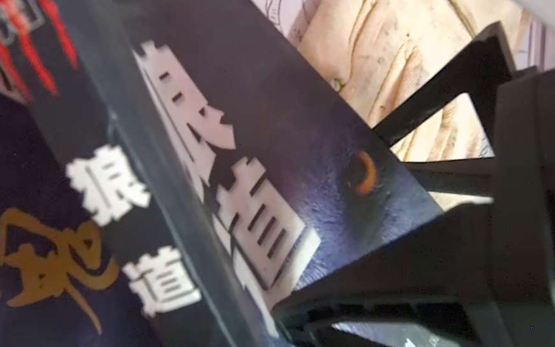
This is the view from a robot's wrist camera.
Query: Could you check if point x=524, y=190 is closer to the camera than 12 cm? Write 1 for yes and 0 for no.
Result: 1
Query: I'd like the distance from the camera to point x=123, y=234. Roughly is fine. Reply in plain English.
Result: It's 8 cm away.
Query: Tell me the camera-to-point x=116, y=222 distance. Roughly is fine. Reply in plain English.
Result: It's 8 cm away.
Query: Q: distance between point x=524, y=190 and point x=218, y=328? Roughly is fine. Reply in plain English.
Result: Close to 7 cm.
